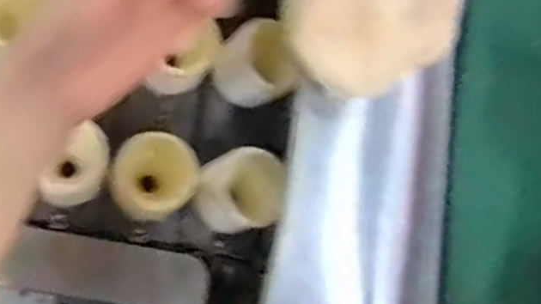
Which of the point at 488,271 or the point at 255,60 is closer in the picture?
the point at 255,60

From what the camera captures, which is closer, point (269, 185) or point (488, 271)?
point (269, 185)

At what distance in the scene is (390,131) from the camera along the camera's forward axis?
0.535m

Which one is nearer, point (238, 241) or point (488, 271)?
point (238, 241)

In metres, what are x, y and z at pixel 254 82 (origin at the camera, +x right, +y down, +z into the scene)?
(-0.015, -0.055, 0.557)

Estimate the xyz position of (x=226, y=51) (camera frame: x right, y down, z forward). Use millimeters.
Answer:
(-37, -81, 558)

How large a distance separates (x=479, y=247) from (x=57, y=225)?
0.424 meters

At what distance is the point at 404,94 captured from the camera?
541 millimetres

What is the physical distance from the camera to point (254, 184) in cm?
53.1

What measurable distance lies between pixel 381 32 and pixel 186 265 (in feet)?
0.741

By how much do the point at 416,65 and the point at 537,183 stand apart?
0.299m

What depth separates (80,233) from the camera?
20.80 inches

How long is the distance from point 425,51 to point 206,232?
215mm

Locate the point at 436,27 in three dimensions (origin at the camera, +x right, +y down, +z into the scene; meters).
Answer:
(0.122, -0.095, 0.565)

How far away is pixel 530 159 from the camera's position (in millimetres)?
774

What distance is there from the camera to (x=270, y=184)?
20.92 inches

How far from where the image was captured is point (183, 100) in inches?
23.16

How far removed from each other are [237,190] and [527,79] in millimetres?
396

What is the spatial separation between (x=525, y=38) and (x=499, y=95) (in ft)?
0.225

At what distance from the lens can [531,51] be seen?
2.570 feet

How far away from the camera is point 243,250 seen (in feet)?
1.855
